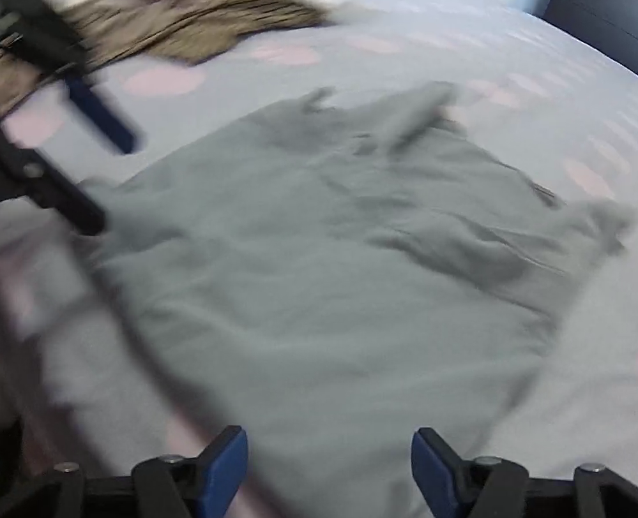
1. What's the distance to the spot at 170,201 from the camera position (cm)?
The range from the camera to the spot at 170,201 is 28.6 cm.
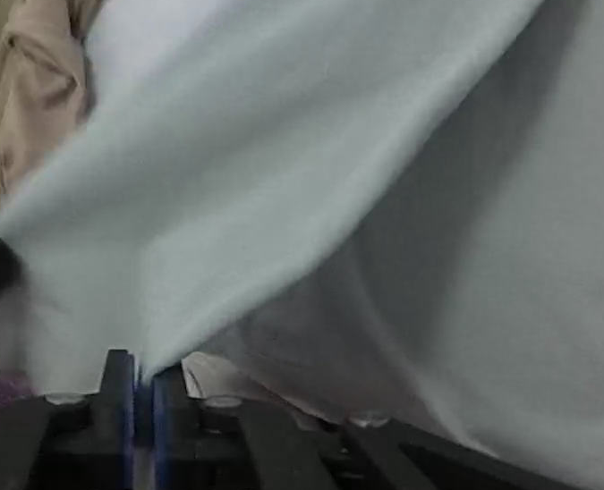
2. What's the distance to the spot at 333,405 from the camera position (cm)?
The range from the camera to the spot at 333,405 is 25.1 cm.
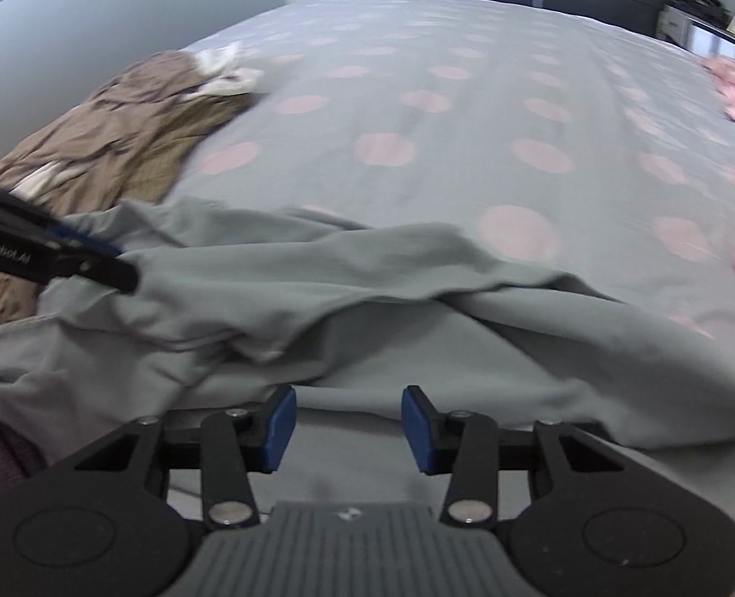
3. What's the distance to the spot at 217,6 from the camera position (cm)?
The range from the camera to the spot at 217,6 is 183.5 cm.
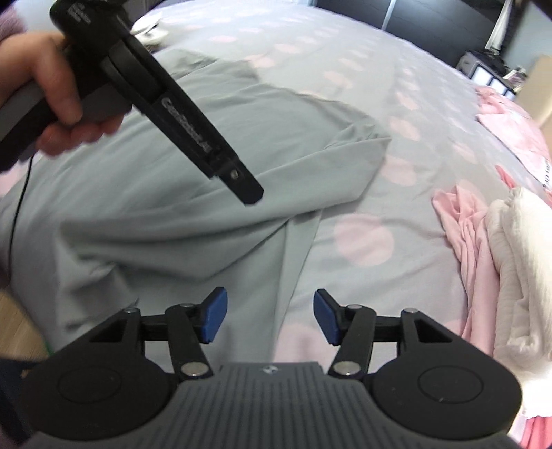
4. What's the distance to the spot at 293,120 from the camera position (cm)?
The range from the camera to the spot at 293,120 is 36.0 cm.
